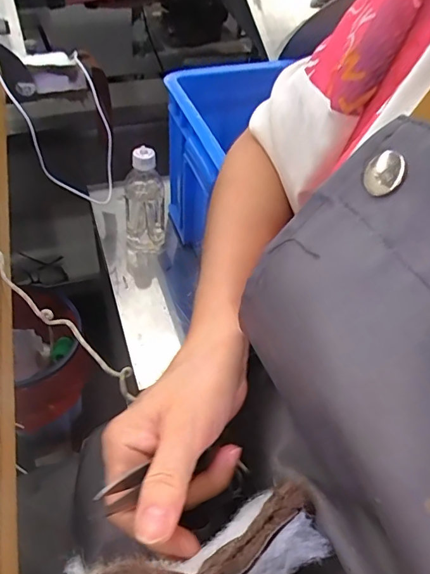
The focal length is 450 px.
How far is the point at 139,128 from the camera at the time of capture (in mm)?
1568

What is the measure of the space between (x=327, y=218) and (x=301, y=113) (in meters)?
0.137

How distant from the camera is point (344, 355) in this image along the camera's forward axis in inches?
6.30

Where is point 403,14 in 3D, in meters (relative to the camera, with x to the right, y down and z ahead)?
(0.079, -0.113, 0.234)

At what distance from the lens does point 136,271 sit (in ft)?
2.265

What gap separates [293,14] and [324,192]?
3.689 ft

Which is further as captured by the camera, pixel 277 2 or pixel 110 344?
pixel 277 2

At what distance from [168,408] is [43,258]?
2.986 ft

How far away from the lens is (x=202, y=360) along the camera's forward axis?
0.747 ft

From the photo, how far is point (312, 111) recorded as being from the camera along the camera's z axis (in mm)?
293

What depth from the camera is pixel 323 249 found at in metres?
0.189

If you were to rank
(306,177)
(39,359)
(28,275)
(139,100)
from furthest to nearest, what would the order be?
(139,100) → (28,275) → (39,359) → (306,177)

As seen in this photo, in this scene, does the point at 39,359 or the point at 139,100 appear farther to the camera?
the point at 139,100

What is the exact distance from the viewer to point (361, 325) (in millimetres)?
163

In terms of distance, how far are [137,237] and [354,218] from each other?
1.864 ft

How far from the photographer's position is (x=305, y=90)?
31.2cm

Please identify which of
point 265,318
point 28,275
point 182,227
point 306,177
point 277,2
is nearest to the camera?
point 265,318

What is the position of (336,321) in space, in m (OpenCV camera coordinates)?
(0.043, 0.015, 0.169)

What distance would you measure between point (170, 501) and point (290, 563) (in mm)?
57

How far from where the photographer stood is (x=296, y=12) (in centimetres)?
117.2

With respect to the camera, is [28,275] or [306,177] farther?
[28,275]

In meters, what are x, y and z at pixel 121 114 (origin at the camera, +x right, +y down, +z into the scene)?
(-0.310, -0.523, 1.555)
